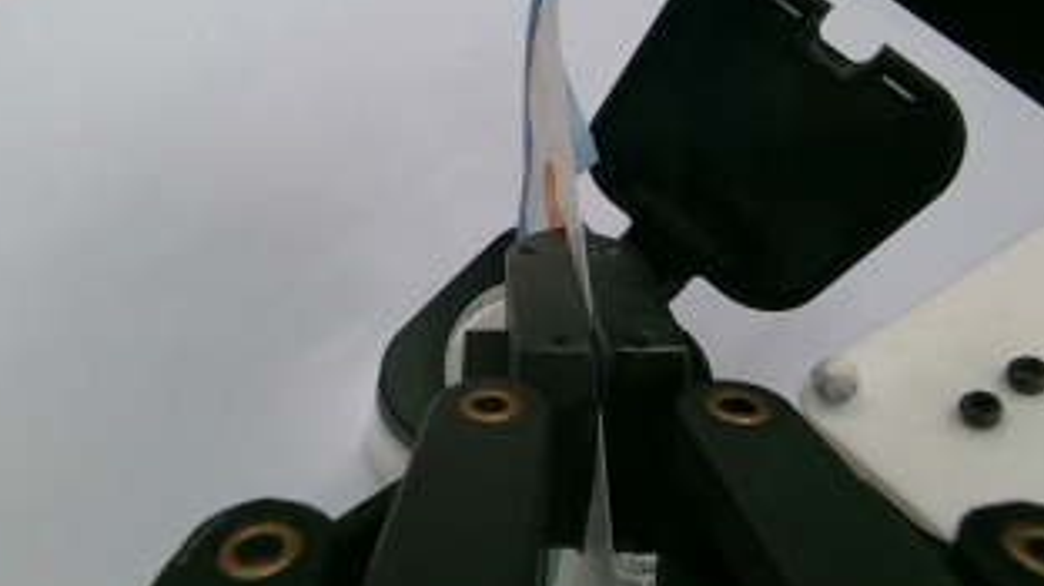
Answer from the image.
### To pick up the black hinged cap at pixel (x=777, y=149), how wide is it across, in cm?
7.2 cm

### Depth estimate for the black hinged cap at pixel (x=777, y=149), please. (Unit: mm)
169 mm

